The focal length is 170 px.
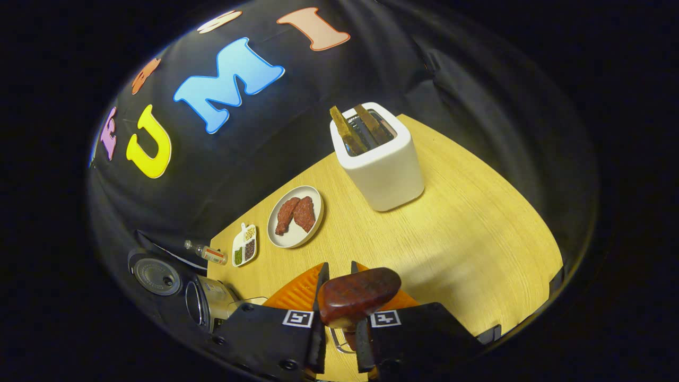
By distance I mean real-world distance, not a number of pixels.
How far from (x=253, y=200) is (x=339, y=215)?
1.565ft

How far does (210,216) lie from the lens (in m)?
0.64

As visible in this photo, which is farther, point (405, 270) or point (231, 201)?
point (231, 201)

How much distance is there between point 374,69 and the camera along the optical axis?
0.47 meters

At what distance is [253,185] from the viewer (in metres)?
0.64

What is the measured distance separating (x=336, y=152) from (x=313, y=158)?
406mm

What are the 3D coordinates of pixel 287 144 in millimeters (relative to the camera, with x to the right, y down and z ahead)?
(-196, -212, 579)

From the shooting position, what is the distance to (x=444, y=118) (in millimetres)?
575

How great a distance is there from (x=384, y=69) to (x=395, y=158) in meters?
0.56

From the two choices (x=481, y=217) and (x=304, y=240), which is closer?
(x=481, y=217)

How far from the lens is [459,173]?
11.51 inches

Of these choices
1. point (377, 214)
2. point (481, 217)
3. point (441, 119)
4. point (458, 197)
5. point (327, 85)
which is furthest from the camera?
point (441, 119)

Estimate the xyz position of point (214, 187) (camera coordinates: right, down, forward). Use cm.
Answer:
(-52.6, -3.6, 56.7)

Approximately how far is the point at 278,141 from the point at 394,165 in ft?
1.55

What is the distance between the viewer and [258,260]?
1.494ft

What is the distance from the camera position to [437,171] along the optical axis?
32.6 cm

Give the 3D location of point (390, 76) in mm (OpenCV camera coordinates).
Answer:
(200, -536, 499)

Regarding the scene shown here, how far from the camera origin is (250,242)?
19.60 inches

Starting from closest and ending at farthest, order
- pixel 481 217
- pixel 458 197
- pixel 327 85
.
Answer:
pixel 481 217
pixel 458 197
pixel 327 85

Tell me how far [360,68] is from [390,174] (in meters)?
0.54

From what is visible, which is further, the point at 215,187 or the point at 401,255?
the point at 215,187

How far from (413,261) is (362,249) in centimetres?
10.6

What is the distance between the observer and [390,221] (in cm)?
32.7
